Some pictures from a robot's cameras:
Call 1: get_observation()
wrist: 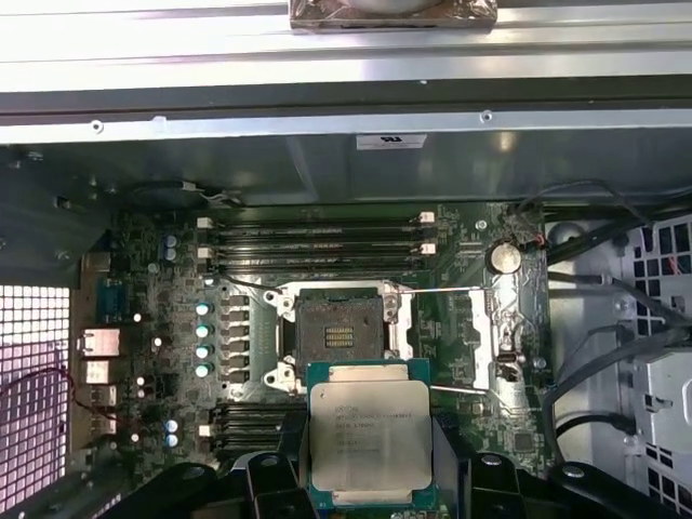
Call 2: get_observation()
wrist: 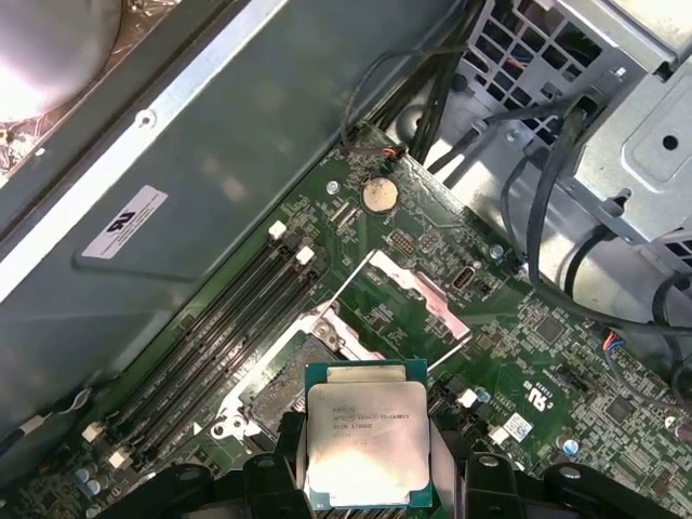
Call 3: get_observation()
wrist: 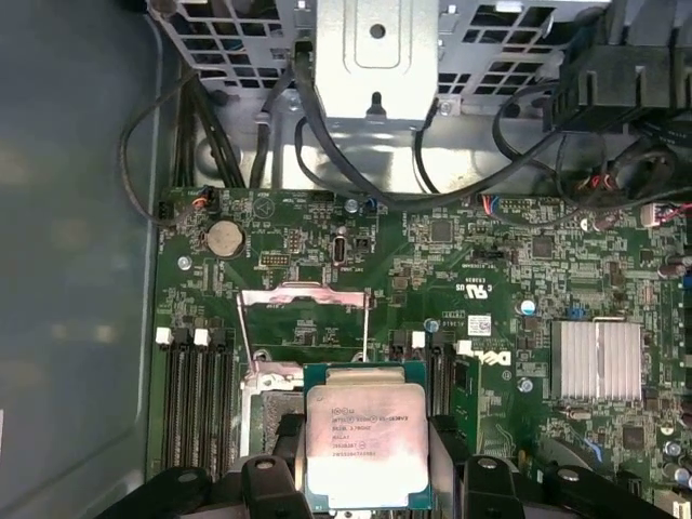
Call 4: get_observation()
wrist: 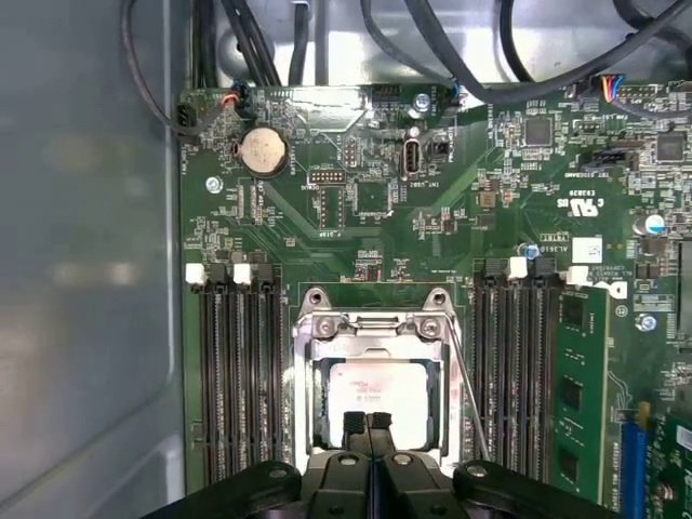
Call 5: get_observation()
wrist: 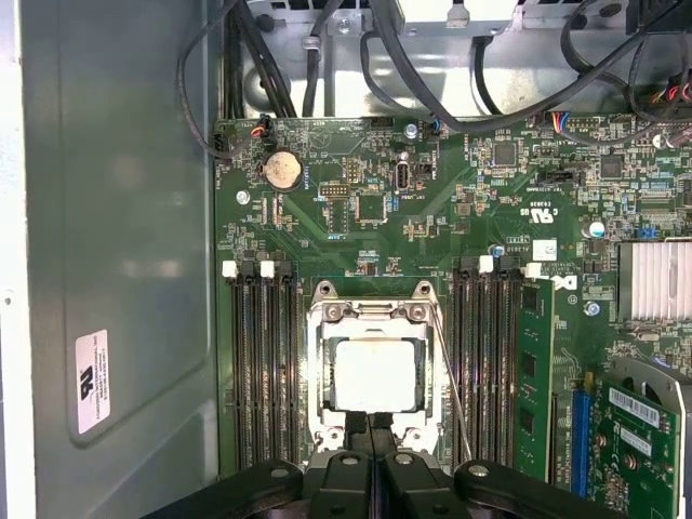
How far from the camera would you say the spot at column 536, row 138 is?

0.235 meters

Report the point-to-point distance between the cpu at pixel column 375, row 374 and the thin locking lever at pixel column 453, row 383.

0.044 meters

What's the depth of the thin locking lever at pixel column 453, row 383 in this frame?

0.237 meters

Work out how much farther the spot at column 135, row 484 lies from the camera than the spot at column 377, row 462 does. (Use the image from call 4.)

0.046 meters

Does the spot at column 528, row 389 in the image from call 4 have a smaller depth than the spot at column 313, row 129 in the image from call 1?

No

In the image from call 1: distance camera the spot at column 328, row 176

0.237 meters

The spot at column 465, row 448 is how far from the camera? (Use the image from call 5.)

0.240 meters

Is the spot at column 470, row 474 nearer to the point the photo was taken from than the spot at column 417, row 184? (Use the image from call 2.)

Yes

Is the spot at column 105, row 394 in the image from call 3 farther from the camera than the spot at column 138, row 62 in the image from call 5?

Yes

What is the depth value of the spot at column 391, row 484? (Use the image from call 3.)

0.152 meters

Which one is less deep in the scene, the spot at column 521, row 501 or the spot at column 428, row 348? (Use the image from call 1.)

The spot at column 521, row 501

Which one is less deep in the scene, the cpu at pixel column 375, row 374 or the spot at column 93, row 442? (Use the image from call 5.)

The spot at column 93, row 442

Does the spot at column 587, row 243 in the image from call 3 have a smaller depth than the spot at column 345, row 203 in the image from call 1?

Yes

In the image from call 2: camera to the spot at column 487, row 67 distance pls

0.240 meters

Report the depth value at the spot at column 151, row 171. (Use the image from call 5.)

0.176 meters

